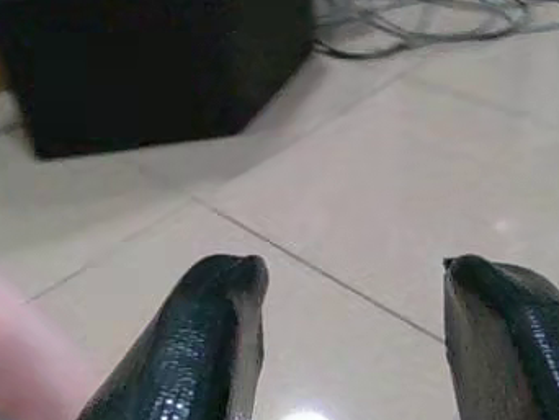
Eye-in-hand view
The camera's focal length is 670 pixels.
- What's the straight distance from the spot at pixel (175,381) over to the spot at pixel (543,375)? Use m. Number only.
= 0.036
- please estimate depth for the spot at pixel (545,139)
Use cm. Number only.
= 108.5
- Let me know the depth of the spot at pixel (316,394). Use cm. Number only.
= 75.9
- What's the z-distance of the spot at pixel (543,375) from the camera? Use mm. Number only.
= 65
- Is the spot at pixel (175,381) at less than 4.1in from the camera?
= yes
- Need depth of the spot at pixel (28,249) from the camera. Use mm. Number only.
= 978
